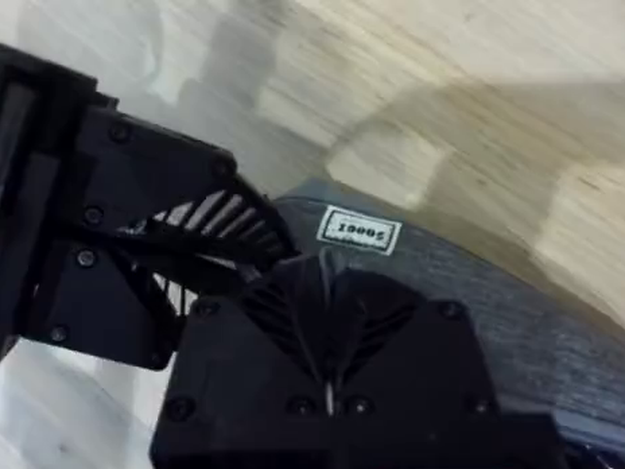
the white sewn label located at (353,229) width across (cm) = 1.6
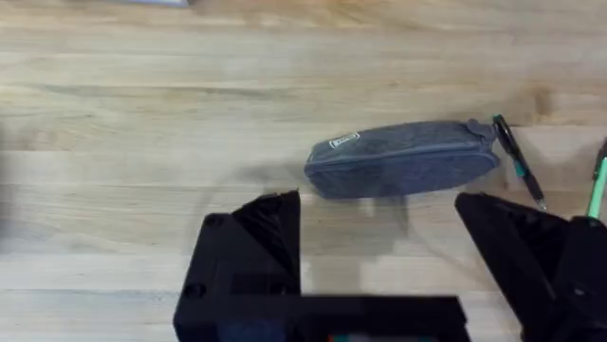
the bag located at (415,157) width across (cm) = 9.0
